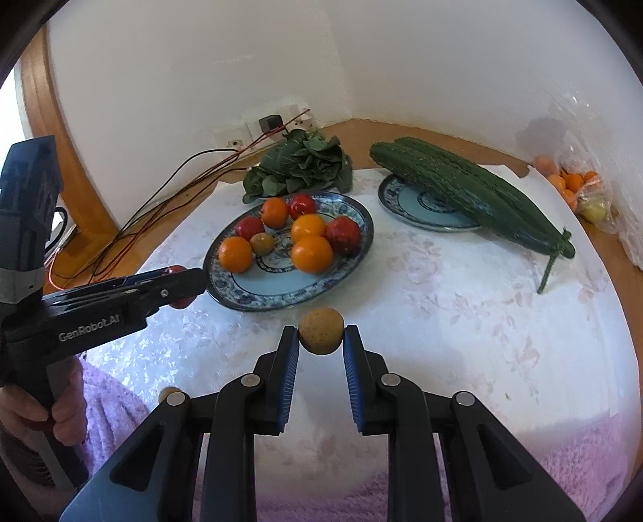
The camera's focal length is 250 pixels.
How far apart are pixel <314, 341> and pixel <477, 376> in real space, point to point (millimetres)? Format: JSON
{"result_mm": 110}
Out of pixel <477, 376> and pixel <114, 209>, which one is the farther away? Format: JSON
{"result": "pixel <114, 209>"}
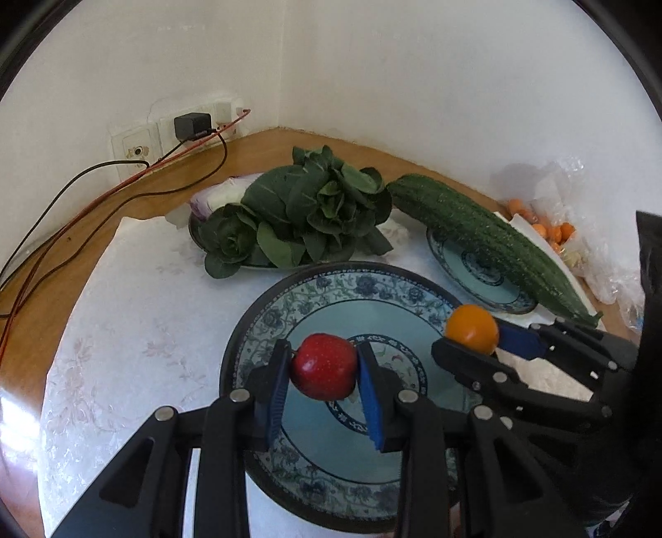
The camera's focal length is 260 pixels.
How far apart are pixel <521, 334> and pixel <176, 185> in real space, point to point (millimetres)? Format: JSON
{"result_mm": 421}
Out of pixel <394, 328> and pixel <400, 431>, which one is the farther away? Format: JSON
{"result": "pixel <394, 328>"}
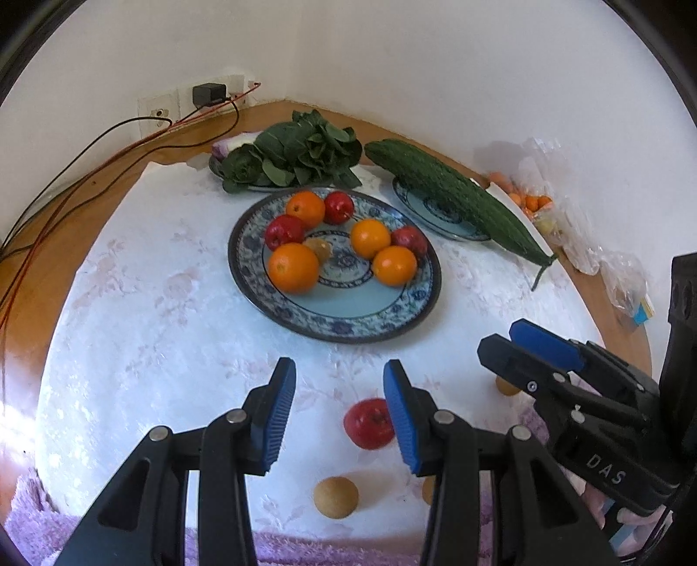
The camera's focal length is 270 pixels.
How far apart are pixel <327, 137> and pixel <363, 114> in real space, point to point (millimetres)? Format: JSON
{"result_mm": 397}
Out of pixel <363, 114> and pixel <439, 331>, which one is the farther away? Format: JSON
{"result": "pixel <363, 114>"}
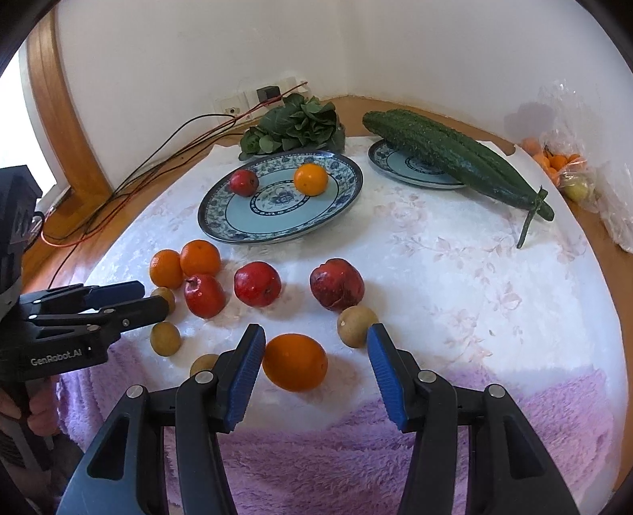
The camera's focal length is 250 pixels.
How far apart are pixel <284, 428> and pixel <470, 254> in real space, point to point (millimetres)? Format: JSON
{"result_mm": 181}
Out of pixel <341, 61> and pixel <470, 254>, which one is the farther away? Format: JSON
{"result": "pixel <341, 61>"}
